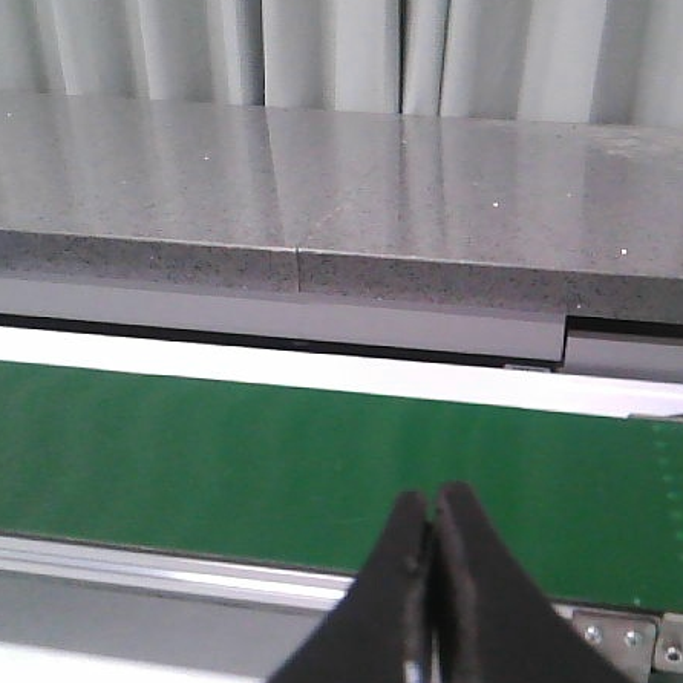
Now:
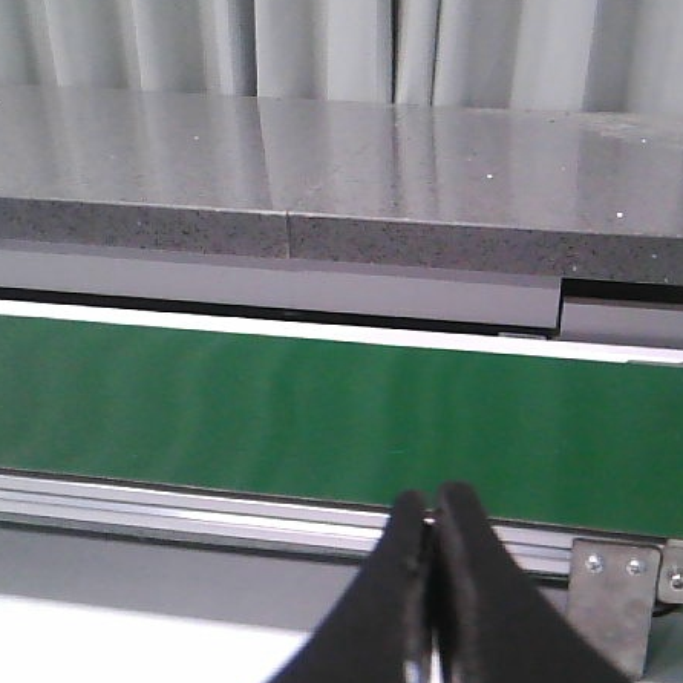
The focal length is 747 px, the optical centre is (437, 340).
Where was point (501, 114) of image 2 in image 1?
[509, 126]
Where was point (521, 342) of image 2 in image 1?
[526, 377]
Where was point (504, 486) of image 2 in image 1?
hidden
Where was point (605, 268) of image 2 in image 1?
[609, 306]
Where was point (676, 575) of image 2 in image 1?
[671, 647]
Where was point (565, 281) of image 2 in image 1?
[570, 317]
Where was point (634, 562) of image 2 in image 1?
[631, 634]
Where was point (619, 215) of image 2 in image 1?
[623, 251]
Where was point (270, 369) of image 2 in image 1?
[282, 422]
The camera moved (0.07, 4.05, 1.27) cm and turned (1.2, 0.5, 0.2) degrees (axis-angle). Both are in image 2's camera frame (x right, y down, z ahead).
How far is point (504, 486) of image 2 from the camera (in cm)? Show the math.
In image 1: hidden, so can't triangulate
Depth by eye ≈ 32.3 cm
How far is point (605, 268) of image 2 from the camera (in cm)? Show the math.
In image 1: (609, 306)
Lens distortion: small
Corrected for the turn = (609, 306) rotated by (-1.2, -0.5, -0.2) degrees = (602, 321)
Shift in y = 321 - 268 = 53 px
Pixels from centre = 321 - 340 = -19 px
Depth = (focal length · move down - pixels from centre · move ahead) / shift = (747 · 4.05 - (-19) · 1.27) / 53 = (3025.35 - (-24.13)) / 53 = 3049.48 / 53 = 57.5 cm
